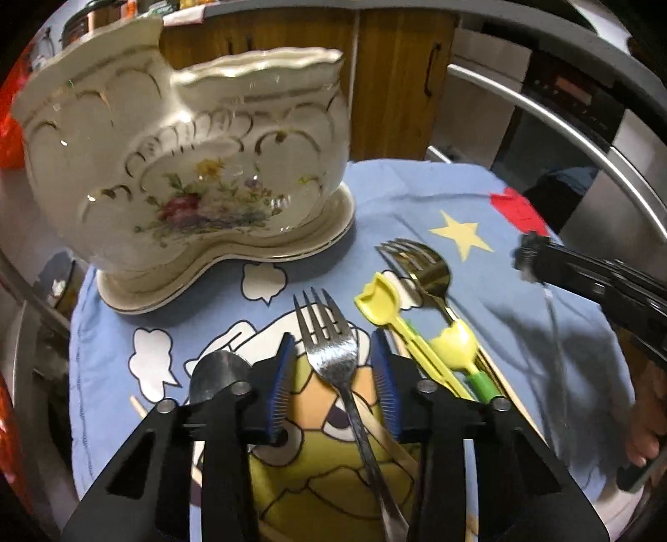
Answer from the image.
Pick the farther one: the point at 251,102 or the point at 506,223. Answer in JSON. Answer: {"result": "point at 506,223"}
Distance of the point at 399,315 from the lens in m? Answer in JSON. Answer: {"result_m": 0.135}
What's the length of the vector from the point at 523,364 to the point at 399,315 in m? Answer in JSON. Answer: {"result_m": 0.093}
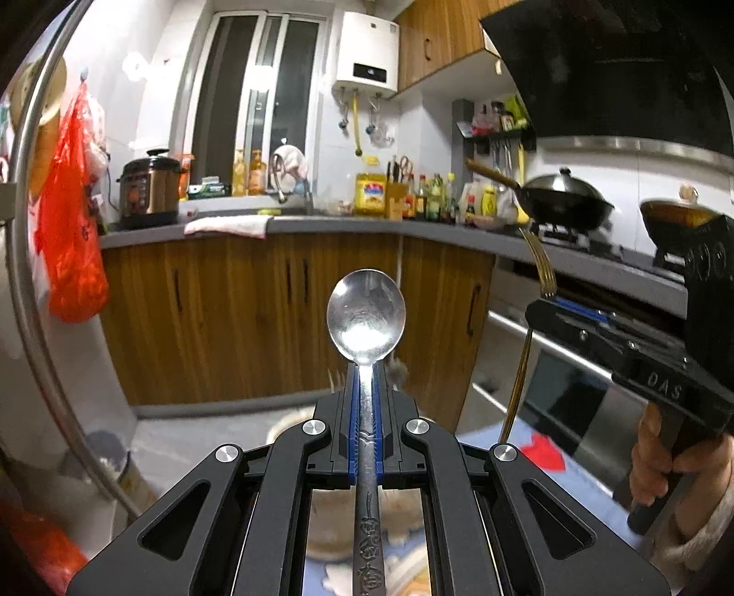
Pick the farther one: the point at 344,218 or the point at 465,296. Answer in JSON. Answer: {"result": "point at 344,218"}
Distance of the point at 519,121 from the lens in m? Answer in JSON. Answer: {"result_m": 0.883}
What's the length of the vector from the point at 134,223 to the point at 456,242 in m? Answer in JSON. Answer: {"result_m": 1.091}
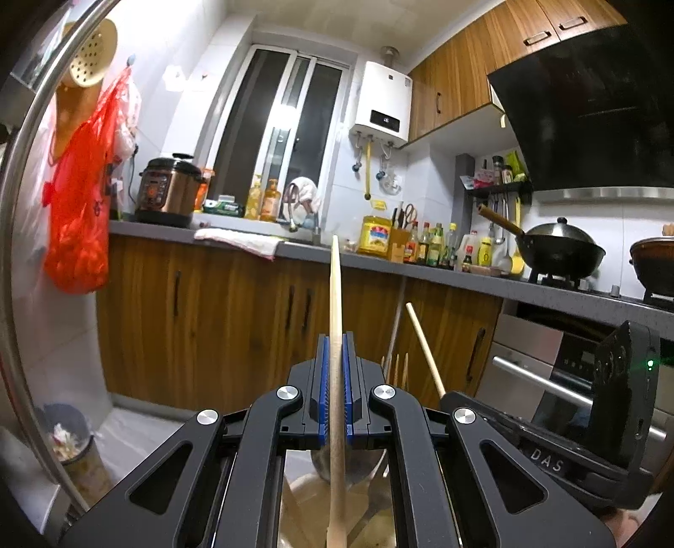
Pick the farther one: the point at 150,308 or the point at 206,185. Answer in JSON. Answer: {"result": "point at 206,185"}
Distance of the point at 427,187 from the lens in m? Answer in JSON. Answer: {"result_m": 1.338}
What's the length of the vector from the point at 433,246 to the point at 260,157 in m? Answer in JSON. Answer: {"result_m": 1.138}
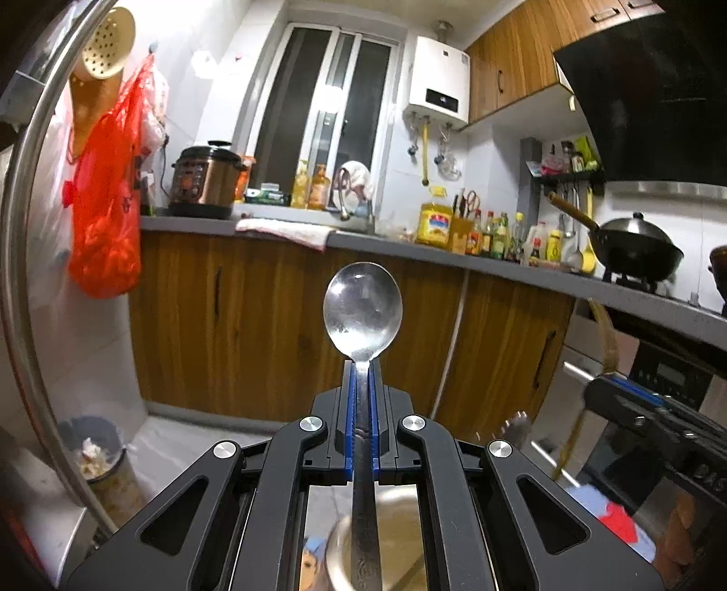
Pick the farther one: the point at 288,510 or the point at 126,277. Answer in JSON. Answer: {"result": "point at 126,277"}
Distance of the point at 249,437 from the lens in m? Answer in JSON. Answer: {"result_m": 0.929}
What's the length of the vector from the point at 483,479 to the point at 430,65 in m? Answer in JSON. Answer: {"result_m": 1.721}
